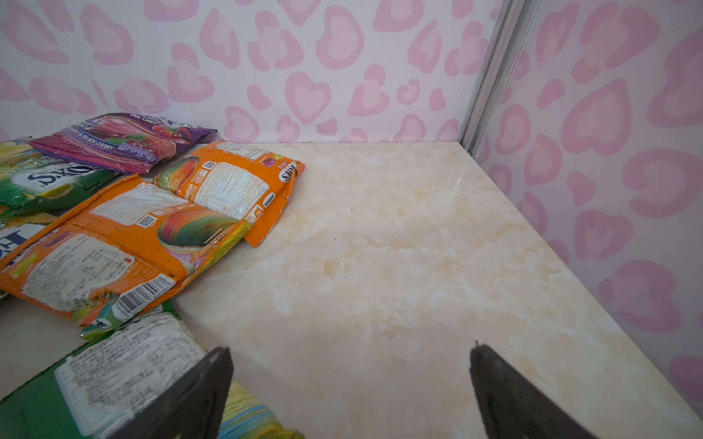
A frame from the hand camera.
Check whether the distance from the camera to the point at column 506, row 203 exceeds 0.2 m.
Yes
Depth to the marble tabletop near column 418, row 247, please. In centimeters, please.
~26 cm
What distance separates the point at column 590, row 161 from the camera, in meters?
~0.28 m
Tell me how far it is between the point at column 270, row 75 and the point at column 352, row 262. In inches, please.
~12 in
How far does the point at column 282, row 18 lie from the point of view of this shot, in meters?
~0.34 m
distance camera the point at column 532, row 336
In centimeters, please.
~20 cm
